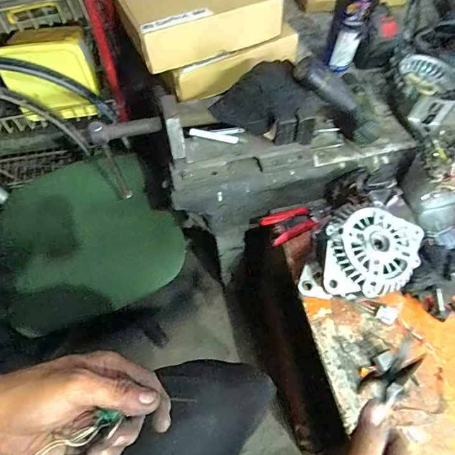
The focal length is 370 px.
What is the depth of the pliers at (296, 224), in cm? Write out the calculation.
Edge pixels: (267, 228), (326, 203)
Physical span parallel to the image plane ≈ 11.9 cm
Apparent span = √((326 - 267)² + (228 - 203)²) = 64 px
Depth = focal length · physical span / apparent span = 370 · 11.9 / 64 = 68.8 cm
